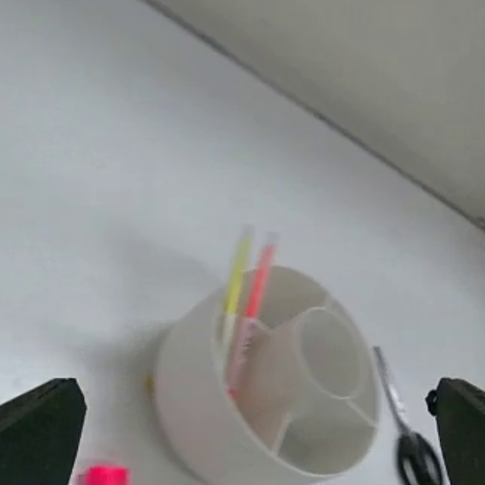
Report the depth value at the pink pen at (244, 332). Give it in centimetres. 36.2
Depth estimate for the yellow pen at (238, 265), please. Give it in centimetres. 36.1
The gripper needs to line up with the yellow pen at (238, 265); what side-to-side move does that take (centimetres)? left 2.0
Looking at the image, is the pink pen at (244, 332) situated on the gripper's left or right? left
